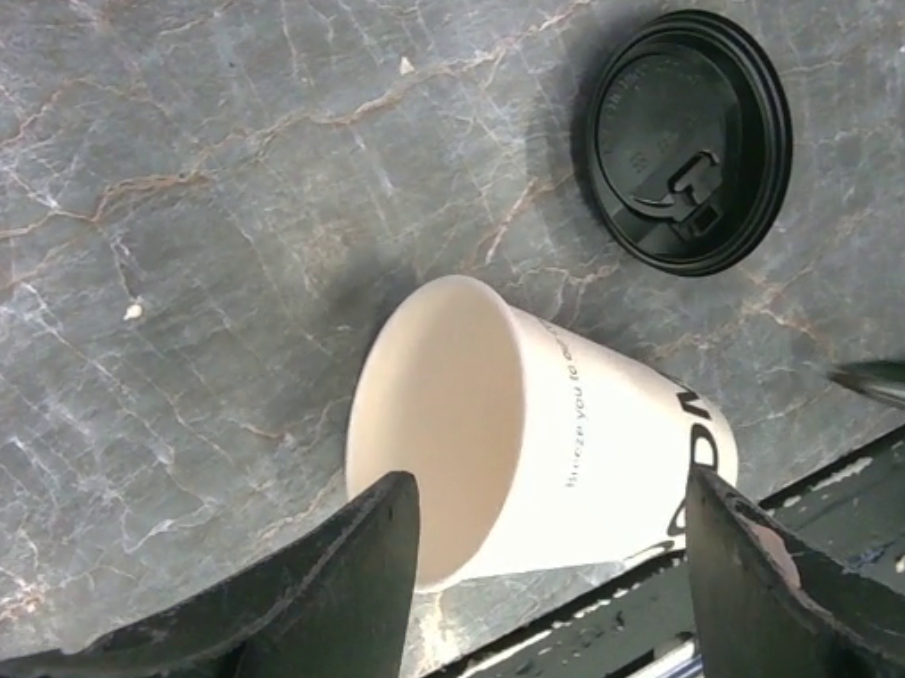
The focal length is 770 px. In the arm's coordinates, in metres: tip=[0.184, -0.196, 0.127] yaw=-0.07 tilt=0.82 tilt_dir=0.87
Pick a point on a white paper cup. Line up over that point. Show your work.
White paper cup: pixel (548, 438)
Going straight down, the gripper lands at: (361, 377)
Error right in the picture ≈ 0.024 m
Error up in the picture ≈ -0.005 m
Picture right, in the arm's axes = (cos(yaw), sin(yaw)) = (cos(-0.07), sin(-0.07)) = (0.998, -0.070)
Picture up, in the arm's axes = (-sin(yaw), cos(yaw)) = (0.070, 0.998)
Move = error right × picture right + error up × picture up = 0.024 × (0.998, -0.070) + (-0.005) × (0.070, 0.998) = (0.024, -0.007) m
New position = tip + move = (0.184, -0.196) + (0.024, -0.007) = (0.208, -0.203) m
Length of the move = √(0.024² + (-0.007)²) = 0.025 m
Lined up to begin with (within 0.02 m)? 0.025 ≥ 0.02, so no
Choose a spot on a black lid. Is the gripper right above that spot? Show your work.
Black lid: pixel (686, 152)
Going straight down, the gripper lands at: (361, 377)
Error right in the picture ≈ 0.131 m
Error up in the picture ≈ 0.069 m
Picture right, in the arm's axes = (cos(yaw), sin(yaw)) = (cos(-0.07), sin(-0.07)) = (0.998, -0.070)
Picture up, in the arm's axes = (-sin(yaw), cos(yaw)) = (0.070, 0.998)
Move = error right × picture right + error up × picture up = 0.131 × (0.998, -0.070) + 0.069 × (0.070, 0.998) = (0.136, 0.060) m
New position = tip + move = (0.184, -0.196) + (0.136, 0.060) = (0.320, -0.136) m
Length of the move = √(0.136² + 0.060²) = 0.149 m
Lined up (within 0.02 m)? 0.149 ≥ 0.02, so no
